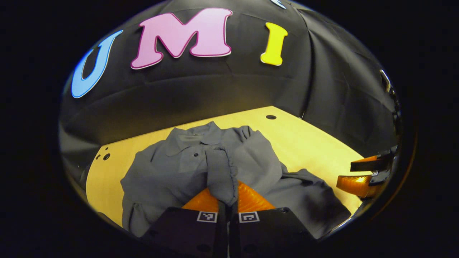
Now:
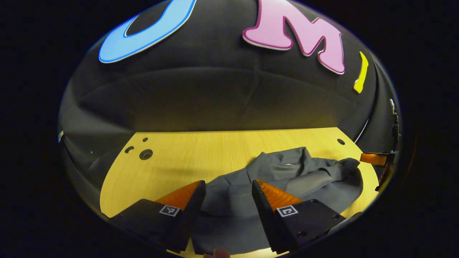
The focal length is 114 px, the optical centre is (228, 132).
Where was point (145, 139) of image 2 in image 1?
[106, 149]
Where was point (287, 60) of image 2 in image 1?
[164, 67]
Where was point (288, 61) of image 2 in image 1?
[165, 67]
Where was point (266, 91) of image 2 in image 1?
[159, 94]
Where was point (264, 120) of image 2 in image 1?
[172, 115]
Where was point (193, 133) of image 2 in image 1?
[133, 137]
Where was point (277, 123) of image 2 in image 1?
[185, 116]
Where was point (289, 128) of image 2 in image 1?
[202, 118]
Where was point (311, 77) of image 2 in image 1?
[191, 70]
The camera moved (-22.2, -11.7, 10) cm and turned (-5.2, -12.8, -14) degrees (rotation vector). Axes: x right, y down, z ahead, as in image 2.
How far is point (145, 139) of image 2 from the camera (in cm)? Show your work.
Match in image 1: (106, 149)
Lens distortion: too large to triangulate
Depth ≈ 35.5 cm
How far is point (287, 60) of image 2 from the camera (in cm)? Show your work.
Match in image 1: (164, 67)
Lens distortion: too large to triangulate
Depth ≈ 18.8 cm
